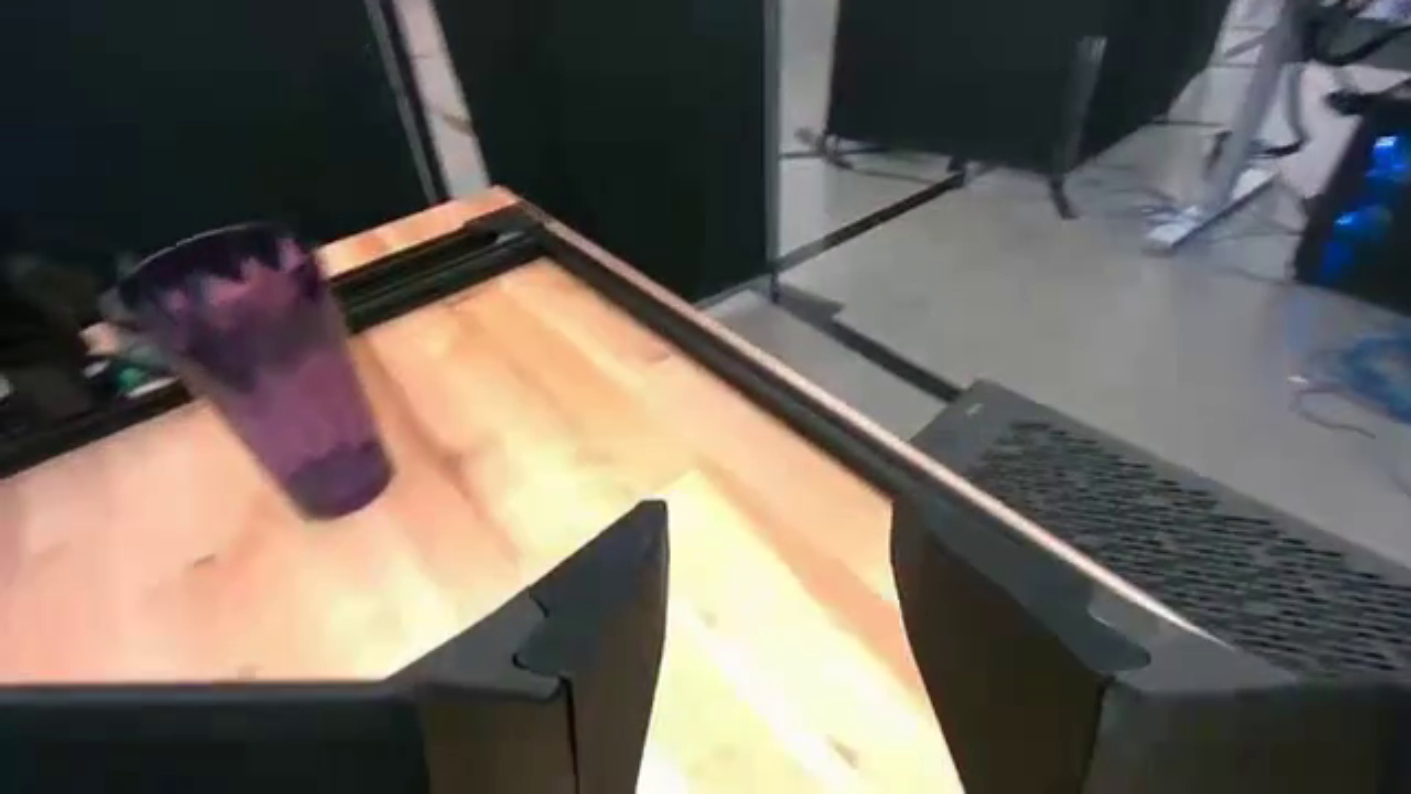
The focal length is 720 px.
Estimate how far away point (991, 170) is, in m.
2.724
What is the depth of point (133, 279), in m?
0.349
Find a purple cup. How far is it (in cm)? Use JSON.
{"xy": [256, 367], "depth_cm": 35.5}
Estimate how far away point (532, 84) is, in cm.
133.6
